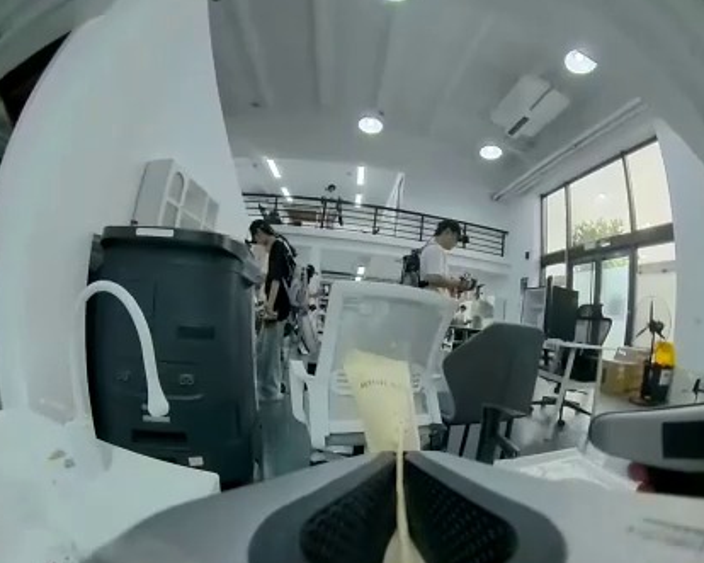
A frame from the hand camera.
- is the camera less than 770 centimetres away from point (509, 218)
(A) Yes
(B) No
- (A) Yes
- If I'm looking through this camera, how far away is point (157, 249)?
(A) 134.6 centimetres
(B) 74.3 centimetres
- (B) 74.3 centimetres
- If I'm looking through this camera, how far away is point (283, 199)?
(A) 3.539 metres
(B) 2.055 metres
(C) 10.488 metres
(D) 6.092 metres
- (D) 6.092 metres
